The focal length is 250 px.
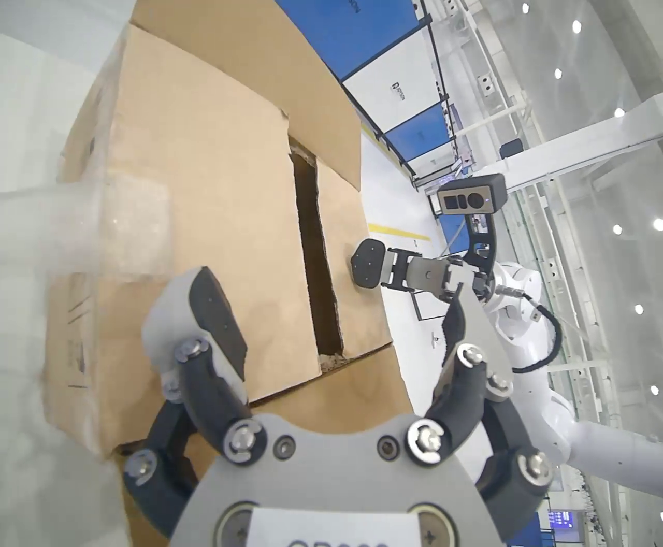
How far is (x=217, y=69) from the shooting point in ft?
0.579

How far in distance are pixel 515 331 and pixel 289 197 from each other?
0.339m

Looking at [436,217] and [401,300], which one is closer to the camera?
[401,300]

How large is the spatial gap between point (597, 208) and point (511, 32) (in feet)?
12.415

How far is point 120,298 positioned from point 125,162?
6.6 cm

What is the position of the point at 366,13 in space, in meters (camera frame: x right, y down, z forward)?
(0.250, -2.156, 1.900)

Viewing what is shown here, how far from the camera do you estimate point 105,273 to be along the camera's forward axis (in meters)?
0.100

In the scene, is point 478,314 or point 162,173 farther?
point 162,173

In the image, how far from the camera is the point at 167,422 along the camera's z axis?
73 millimetres

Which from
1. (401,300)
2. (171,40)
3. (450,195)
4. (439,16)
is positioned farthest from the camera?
(439,16)

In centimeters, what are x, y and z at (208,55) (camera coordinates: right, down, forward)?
(-9.3, -16.0, 16.9)

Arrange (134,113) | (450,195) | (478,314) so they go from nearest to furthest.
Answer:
(478,314) → (134,113) → (450,195)

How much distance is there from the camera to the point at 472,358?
0.257ft

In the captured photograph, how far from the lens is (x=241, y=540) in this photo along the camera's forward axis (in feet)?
0.149

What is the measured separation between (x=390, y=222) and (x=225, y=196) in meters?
3.187

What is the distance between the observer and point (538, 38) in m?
3.865

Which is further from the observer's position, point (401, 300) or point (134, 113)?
point (401, 300)

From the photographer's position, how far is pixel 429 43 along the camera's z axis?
2.290m

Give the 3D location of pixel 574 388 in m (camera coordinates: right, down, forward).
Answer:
(5.146, 2.476, 4.929)

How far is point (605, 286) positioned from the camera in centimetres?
458.4

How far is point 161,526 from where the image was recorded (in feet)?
0.171

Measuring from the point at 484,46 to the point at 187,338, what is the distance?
6473 millimetres

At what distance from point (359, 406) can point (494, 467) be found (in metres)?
0.186
